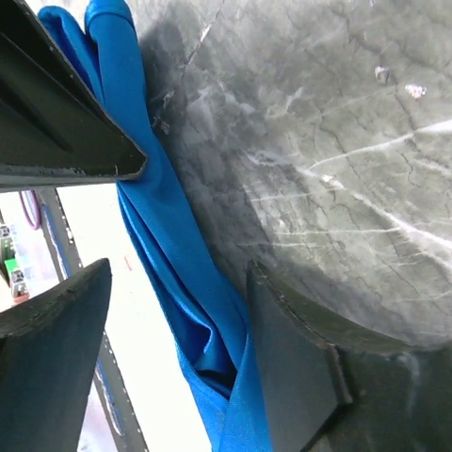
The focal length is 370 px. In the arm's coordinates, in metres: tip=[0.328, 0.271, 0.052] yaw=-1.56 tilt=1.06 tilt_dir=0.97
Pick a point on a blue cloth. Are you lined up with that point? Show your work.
Blue cloth: at (204, 308)
Where the gripper would land if lowered vertically: (247, 248)
Offset right in the picture ≈ 0.001 m
Offset up in the picture ≈ -0.023 m
Picture right, in the arm's axes = (cos(yaw), sin(yaw)) = (cos(-1.56), sin(-1.56)) = (0.011, -1.000)
Picture up, in the arm's axes = (-sin(yaw), cos(yaw)) = (1.000, 0.011)
Move = offset right · picture right + offset up · picture up = 0.001 · (0.011, -1.000) + (-0.023) · (1.000, 0.011) = (-0.023, -0.001) m
Goal = tip + move = (0.328, 0.271) + (-0.023, -0.001) = (0.305, 0.270) m
Length of the move = √((-0.023)² + (-0.001)²) = 0.023 m
Lined up (within 0.02 m)? 0.023 ≥ 0.02, so no
